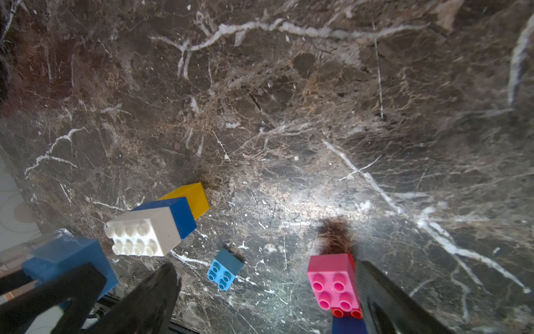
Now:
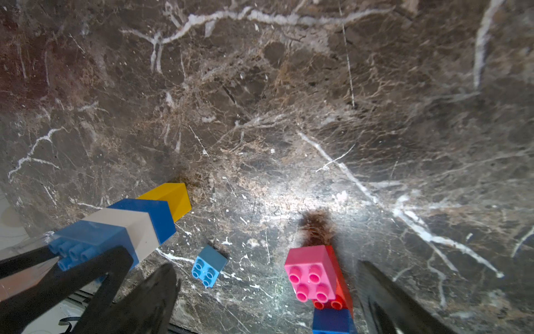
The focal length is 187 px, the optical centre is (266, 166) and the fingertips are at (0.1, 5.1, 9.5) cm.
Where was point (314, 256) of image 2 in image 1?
[338, 264]
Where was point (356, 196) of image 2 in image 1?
[380, 205]
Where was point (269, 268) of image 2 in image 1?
[285, 274]
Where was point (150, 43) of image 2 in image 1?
[179, 50]
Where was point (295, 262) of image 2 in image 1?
[318, 269]
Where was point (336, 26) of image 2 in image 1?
[368, 40]
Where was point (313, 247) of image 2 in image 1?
[336, 255]
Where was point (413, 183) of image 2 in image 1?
[440, 195]
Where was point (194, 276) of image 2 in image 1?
[209, 279]
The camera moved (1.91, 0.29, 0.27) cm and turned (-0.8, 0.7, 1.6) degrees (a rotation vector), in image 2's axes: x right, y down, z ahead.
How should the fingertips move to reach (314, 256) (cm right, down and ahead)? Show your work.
Same point in image 1: (338, 264)
Lens distortion: small
Without the rotation = (338, 264) rotated by (0.8, -0.7, -1.6) degrees = (338, 258)
Disparity in x = 338 − 314 = 24 px
Pixels from centre = 338 − 266 = 72 px
Depth = (focal length × move right − pixels from centre × move ahead) ÷ disparity = (187 × 1.91 − 72 × 0.27) ÷ 24 = (357.17 − 19.44) ÷ 24 = 337.73 ÷ 24 = 14.1 cm
Right of the camera ≈ 3.7 cm
Down from the camera ≈ 6.3 cm
From the fingertips = (right, down, depth) − fingertips = (3.7, 6.3, 14.1) − (0.1, 5.1, 9.5) = (3.6, 1.2, 4.6) cm
Between the fingers? no
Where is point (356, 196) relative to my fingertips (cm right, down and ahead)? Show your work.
Same point in image 1: (380, 205)
Lens distortion: small
Without the rotation = (380, 205) rotated by (0.8, -0.7, -1.6) degrees = (378, 199)
Disparity in x = 378 − 356 = 22 px
Pixels from centre = 378 − 266 = 112 px
Depth = (focal length × move right − pixels from centre × move ahead) ÷ disparity = (187 × 1.91 − 112 × 0.27) ÷ 22 = (357.17 − 30.24) ÷ 22 = 326.93 ÷ 22 = 14.9 cm
Right of the camera ≈ 7.2 cm
Down from the camera ≈ 2.2 cm
From the fingertips = (right, down, depth) − fingertips = (7.2, 2.2, 14.9) − (0.1, 5.1, 9.5) = (7.1, -2.9, 5.4) cm
Between the fingers? no
